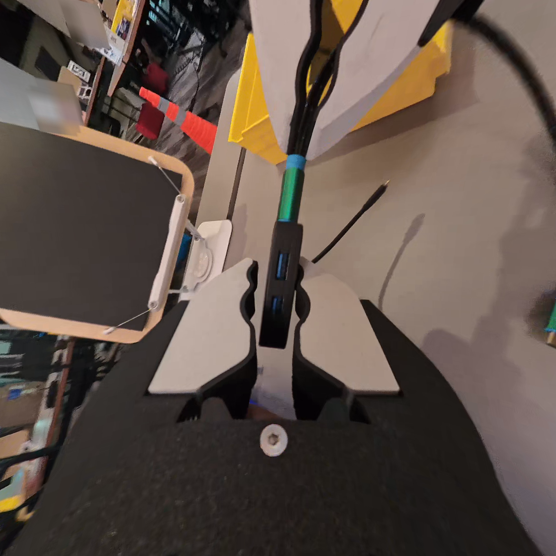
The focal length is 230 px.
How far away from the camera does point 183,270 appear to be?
2200mm

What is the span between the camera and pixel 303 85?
98 mm

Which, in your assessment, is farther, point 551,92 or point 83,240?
point 83,240

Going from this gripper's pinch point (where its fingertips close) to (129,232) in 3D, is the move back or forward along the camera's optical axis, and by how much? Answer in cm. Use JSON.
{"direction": "forward", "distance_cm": 25.3}

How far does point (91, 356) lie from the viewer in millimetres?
2090

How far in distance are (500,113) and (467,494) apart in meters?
0.330

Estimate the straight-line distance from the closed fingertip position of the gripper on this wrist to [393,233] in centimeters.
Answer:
19.9

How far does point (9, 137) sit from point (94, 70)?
218.25 inches

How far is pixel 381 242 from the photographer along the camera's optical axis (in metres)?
0.287

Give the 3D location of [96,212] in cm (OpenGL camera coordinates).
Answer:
(-30.1, 10.9, -38.7)

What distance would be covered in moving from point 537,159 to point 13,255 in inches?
26.27

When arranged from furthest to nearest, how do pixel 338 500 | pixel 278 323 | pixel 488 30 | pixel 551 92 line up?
1. pixel 488 30
2. pixel 551 92
3. pixel 278 323
4. pixel 338 500

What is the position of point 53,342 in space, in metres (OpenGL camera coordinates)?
(-2.017, -0.576, -2.095)

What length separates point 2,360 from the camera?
125.0cm

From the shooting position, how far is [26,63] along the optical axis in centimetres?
452.5

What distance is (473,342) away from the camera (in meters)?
0.210

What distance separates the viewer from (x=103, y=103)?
3.488 metres

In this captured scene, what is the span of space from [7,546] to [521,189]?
1594 millimetres

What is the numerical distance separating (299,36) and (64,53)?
24.794 feet

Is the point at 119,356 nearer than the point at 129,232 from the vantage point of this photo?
No

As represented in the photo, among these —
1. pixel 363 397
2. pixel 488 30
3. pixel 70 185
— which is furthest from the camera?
pixel 70 185

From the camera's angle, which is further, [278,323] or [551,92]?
[551,92]

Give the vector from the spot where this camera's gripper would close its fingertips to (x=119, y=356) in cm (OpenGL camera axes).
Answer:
(-188.2, -94.7, -262.7)

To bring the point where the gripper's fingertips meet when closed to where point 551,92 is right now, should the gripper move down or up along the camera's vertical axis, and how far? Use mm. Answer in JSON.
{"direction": "up", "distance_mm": 156}

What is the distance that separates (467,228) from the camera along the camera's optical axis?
23.0cm

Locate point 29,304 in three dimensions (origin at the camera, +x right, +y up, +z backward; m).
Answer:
(-0.389, -0.041, -0.366)

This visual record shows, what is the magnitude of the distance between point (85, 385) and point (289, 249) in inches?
119.47
